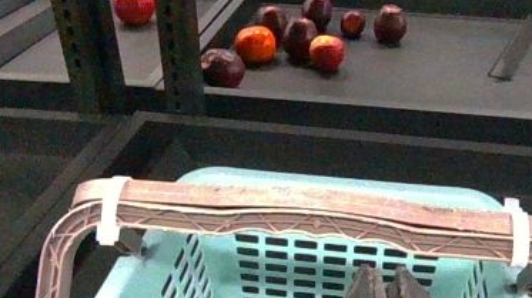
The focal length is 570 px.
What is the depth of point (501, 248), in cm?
27.8
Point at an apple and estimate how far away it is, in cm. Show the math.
Location: (328, 49)
Edges: (328, 34), (328, 70)
Apparent size = 70 − 34 = 36 px
Physical size ≈ 7.7 cm
Distance = focal length × physical size ÷ apparent size = 570 × 7.7 ÷ 36 = 121.9 cm
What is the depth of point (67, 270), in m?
0.302
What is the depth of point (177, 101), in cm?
86.1
